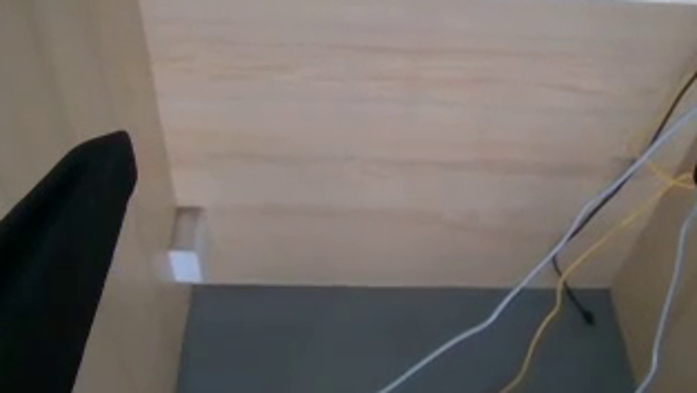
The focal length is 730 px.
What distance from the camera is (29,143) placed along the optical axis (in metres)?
0.536

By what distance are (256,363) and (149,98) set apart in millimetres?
468

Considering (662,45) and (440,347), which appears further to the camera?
(440,347)

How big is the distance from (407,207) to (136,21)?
484 mm

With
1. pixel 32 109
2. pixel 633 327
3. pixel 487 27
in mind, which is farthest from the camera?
pixel 633 327

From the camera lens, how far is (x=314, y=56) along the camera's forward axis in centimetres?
88.5

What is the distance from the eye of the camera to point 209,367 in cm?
114.6

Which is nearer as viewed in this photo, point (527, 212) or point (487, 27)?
point (487, 27)

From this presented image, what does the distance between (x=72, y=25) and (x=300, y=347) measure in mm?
694

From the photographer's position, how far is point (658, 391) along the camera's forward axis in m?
1.105

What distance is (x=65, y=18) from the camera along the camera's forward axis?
59.6cm

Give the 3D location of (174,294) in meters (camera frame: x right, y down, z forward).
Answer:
(-0.256, 0.145, 1.084)

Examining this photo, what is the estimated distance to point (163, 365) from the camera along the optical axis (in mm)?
1033

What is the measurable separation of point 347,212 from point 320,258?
0.126 m

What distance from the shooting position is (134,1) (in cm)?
80.4

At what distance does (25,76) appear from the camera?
0.524 m

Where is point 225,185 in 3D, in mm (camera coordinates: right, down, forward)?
(-178, -14, 1059)

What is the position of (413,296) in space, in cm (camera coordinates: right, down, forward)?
(10.8, 17.0, 123.6)

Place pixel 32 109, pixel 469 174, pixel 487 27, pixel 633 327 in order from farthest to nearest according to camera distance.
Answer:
pixel 633 327 → pixel 469 174 → pixel 487 27 → pixel 32 109

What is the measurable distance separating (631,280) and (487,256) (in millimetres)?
235

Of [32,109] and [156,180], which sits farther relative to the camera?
[156,180]

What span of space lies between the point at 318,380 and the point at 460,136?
1.451ft

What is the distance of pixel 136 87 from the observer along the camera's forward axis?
2.725ft
